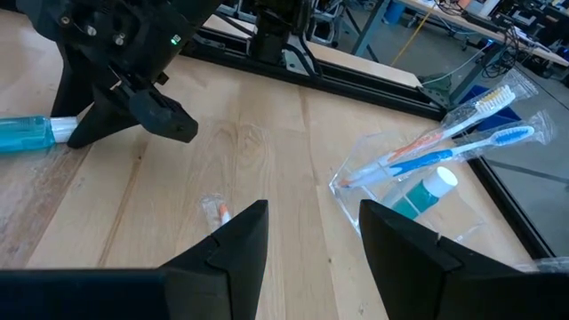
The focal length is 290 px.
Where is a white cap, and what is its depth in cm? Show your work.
Pixel: (441, 181)
Edge pixels: (428, 191), (451, 172)
Size in the image = sqrt((451 - 428)^2 + (191 - 172)^2) = 30 px
Physical size: about 2.7 cm
Distance = focal length * physical size / size in the image = 290 * 2.7 / 30 = 26.1 cm
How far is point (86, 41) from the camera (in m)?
0.198
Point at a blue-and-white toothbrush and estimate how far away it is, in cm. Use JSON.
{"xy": [510, 136], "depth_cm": 25.6}
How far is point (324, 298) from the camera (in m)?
0.250
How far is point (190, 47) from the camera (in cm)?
41.5
